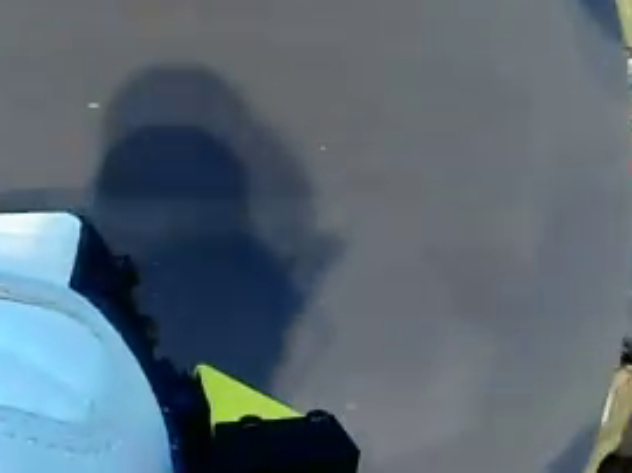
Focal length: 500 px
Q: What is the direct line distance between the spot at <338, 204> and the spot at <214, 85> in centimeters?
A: 8.1 cm
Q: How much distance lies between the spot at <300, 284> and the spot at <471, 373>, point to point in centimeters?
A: 12.2 cm
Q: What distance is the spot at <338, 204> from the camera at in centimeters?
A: 23.8 cm
